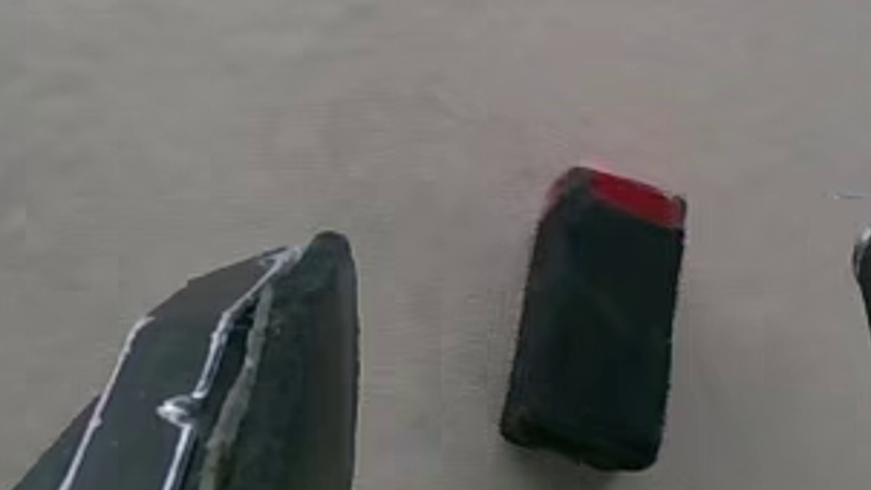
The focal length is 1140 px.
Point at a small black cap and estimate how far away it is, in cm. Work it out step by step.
Location: (595, 318)
Opposite edges: (575, 460), (626, 179)
Apparent size = √((626 − 575)² + (460 − 179)²) = 286 px
Actual size ≈ 3.2 cm
Depth = focal length × actual size / apparent size = 1140 × 3.2 / 286 = 12.8 cm
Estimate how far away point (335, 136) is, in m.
0.131
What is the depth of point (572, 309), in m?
0.121
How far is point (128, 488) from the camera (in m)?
0.064
